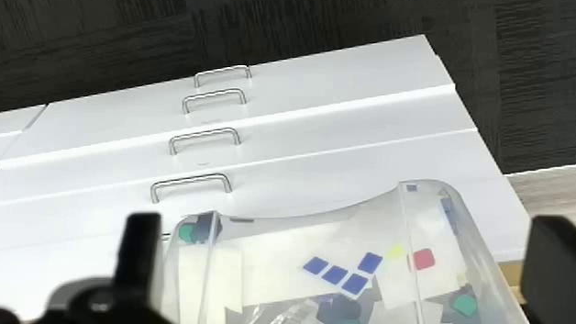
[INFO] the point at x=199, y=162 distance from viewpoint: 99 cm
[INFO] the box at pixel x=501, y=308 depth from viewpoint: 40 cm
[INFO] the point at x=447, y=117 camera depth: 98 cm
